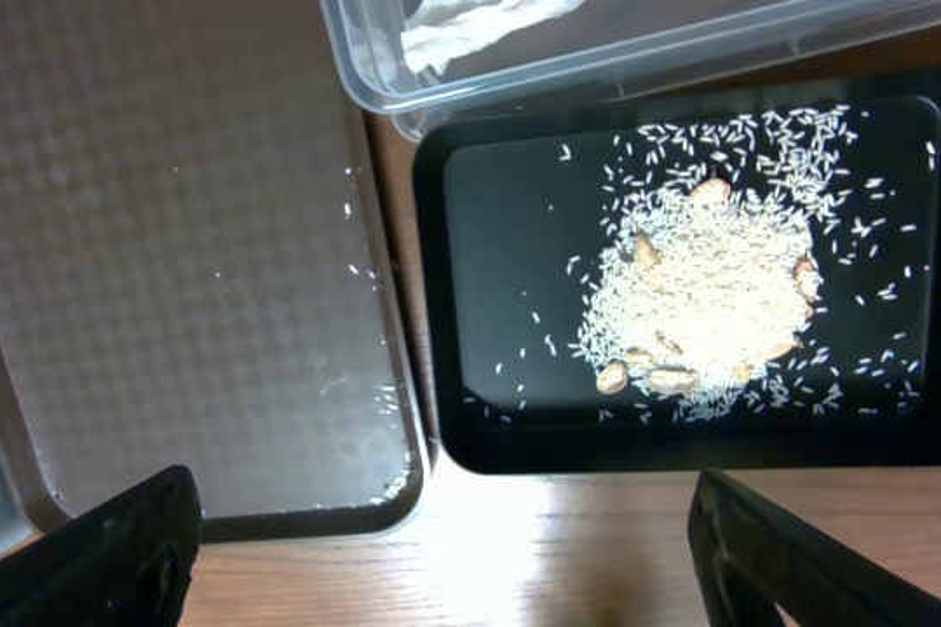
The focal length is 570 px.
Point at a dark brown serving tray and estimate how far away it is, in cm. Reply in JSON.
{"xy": [126, 136], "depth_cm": 33.8}
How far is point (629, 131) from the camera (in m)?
0.296
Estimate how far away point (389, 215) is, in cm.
32.9
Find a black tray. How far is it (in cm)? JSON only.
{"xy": [936, 432], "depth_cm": 29.4}
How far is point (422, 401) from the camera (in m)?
0.347
